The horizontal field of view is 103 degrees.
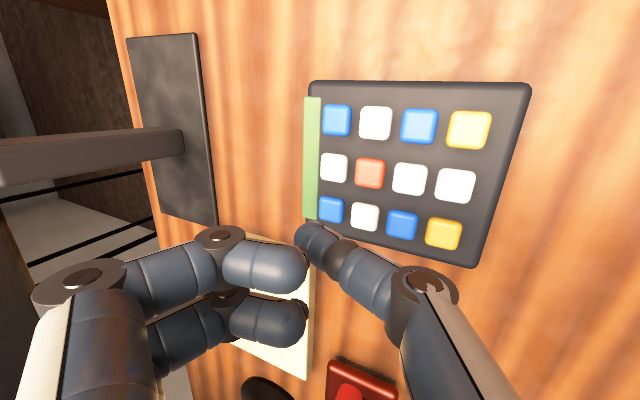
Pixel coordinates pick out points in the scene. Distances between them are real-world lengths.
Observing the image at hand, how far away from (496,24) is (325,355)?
43.6 centimetres

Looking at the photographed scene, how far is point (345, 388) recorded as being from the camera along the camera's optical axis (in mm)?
270

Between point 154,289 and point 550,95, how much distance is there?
0.270 meters

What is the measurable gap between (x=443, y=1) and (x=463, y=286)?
26.0 cm

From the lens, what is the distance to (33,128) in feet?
6.997

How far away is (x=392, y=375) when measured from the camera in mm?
348

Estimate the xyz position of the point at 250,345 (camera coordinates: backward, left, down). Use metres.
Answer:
(-0.423, 0.114, 0.239)

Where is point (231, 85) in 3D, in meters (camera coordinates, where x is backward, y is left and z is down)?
(-0.308, 0.106, -0.137)

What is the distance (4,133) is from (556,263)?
116.94 inches

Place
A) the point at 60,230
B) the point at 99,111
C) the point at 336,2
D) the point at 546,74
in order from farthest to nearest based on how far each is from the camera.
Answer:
the point at 60,230 → the point at 99,111 → the point at 336,2 → the point at 546,74

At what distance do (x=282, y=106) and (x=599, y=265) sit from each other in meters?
0.326

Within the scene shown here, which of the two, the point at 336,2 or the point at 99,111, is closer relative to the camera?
the point at 336,2

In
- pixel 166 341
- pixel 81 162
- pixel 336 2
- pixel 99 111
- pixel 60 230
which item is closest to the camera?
pixel 166 341

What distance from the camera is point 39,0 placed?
3.644 ft

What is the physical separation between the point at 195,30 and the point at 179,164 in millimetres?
177

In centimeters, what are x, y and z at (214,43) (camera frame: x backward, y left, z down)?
(-30.0, 12.3, -18.2)

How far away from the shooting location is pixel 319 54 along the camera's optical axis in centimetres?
25.4

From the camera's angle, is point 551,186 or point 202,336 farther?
point 551,186

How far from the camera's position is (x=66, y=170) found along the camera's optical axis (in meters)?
0.248

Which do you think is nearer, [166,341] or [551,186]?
[166,341]

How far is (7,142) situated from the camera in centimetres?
22.2

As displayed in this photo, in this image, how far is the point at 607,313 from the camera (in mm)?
222

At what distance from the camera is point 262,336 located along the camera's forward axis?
0.278ft
